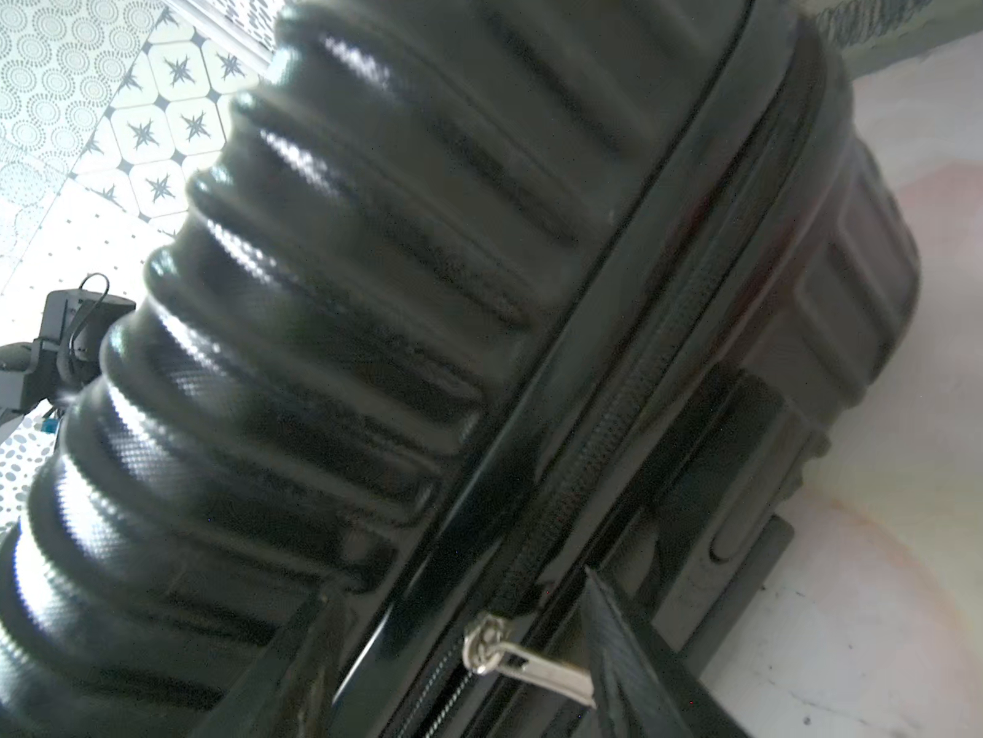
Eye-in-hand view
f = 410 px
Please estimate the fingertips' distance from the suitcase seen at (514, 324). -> That's about 6.0 centimeters.
